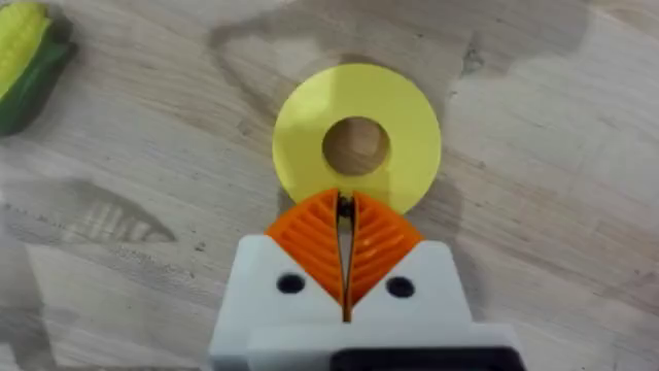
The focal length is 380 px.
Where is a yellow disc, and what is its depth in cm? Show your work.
Pixel: (353, 91)
Edge pixels: (275, 126), (440, 144)
Size in pixels = √((440 − 275)² + (144 − 126)²) = 166 px
Actual size ≈ 9.0 cm
Distance = focal length × actual size / size in pixels = 380 × 9.0 / 166 = 20.6 cm
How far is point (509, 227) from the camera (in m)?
0.226
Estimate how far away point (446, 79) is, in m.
0.200
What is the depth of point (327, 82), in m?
0.196
